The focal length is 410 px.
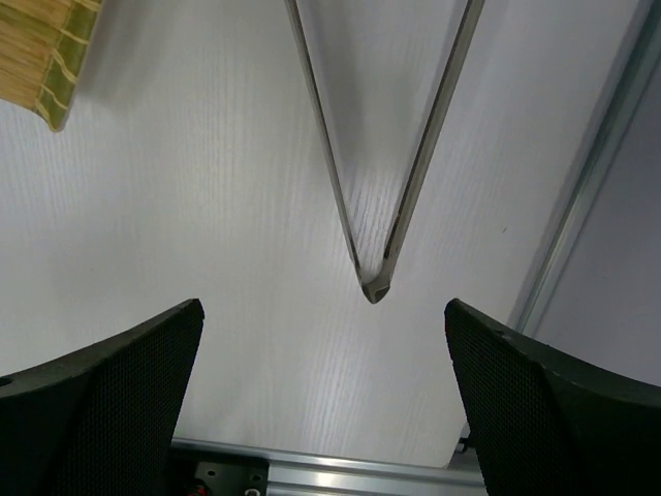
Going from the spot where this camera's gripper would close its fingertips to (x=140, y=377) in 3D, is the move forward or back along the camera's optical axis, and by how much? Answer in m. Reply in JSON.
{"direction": "back", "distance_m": 0.048}

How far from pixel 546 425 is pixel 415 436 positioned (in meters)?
0.290

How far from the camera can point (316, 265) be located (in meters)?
0.271

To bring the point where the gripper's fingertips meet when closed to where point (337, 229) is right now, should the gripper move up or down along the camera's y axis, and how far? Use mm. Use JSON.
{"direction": "up", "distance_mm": 34}

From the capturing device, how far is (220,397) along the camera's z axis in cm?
32.6

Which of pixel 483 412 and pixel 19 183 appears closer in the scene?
pixel 483 412

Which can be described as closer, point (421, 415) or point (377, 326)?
point (377, 326)

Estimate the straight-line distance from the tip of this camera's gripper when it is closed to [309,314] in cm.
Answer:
14.3

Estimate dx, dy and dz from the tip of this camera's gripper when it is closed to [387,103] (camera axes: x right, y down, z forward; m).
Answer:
(0.036, -0.103, 0.077)

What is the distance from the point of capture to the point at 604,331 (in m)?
0.285

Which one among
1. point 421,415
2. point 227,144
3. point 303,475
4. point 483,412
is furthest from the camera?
point 303,475

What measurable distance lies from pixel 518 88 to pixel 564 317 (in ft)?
0.538

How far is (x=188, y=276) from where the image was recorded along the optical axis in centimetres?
27.7

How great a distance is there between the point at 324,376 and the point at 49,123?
0.241 m

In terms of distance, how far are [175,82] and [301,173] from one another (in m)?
0.086

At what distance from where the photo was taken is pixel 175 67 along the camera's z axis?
8.63 inches

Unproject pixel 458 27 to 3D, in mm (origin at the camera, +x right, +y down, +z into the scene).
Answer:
(66, -117, 209)

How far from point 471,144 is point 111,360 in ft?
0.703

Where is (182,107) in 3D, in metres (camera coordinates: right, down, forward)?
(-0.084, -0.081, 0.229)

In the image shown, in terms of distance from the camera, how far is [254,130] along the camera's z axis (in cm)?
23.3

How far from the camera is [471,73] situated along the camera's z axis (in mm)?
218

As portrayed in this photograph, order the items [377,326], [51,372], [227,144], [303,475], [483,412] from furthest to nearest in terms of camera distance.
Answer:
[303,475]
[377,326]
[227,144]
[483,412]
[51,372]

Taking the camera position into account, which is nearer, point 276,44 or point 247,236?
point 276,44

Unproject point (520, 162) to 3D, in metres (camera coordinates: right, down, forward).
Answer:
(0.113, -0.053, 0.239)

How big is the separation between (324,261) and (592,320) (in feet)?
0.636

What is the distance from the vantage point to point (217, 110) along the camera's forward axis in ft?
0.751

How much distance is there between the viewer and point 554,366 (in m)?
0.086
